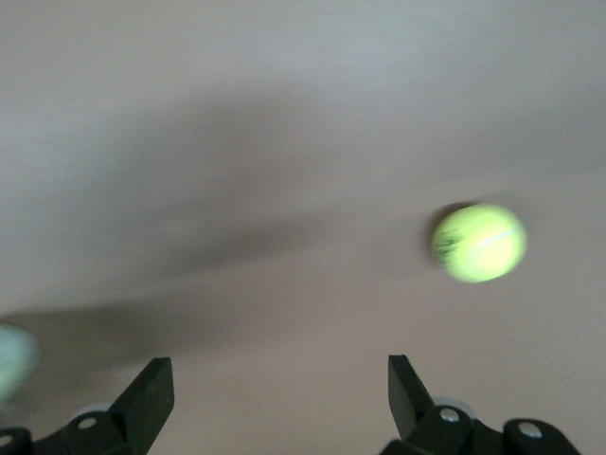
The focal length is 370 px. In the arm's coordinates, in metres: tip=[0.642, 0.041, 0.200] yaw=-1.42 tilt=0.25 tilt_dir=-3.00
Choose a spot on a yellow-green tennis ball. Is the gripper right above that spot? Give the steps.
Yellow-green tennis ball: at (478, 242)
Spot straight below the gripper: (292, 214)
Offset right in the picture ≈ 0.157 m
Offset up in the picture ≈ -0.006 m
Picture right, in the arm's axes = (cos(yaw), sin(yaw)) = (cos(-1.42), sin(-1.42)) = (0.150, -0.989)
Picture up, in the arm's axes = (-sin(yaw), cos(yaw)) = (0.989, 0.150)
Move = offset right * picture right + offset up * picture up = 0.157 * (0.150, -0.989) + (-0.006) * (0.989, 0.150) = (0.018, -0.156) m
New position = tip + move = (0.642, 0.041) + (0.018, -0.156) = (0.660, -0.115) m
Distance to move = sqrt(0.018^2 + (-0.156)^2) = 0.157 m
Lined up (within 0.02 m)? 0.157 >= 0.02, so no
